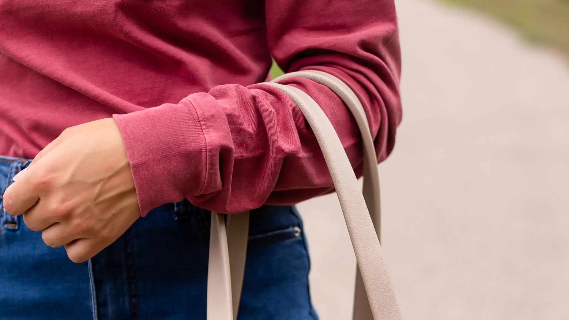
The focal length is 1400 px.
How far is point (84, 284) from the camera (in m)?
1.165
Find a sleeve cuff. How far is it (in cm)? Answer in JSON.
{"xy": [165, 153], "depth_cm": 102.4}
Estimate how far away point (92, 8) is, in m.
1.090
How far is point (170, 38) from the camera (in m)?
1.135
